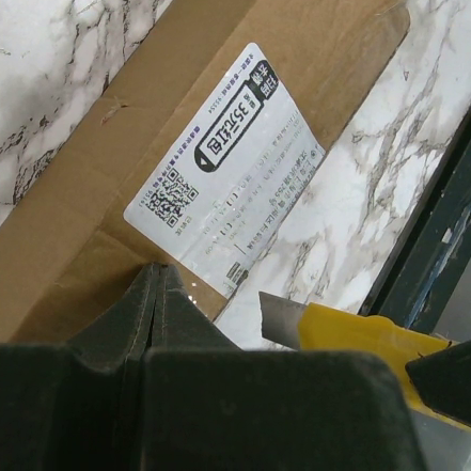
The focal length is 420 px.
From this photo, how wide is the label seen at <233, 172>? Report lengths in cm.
Looks like 7.5 cm.
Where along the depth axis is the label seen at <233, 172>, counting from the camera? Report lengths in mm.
Depth: 154 mm.
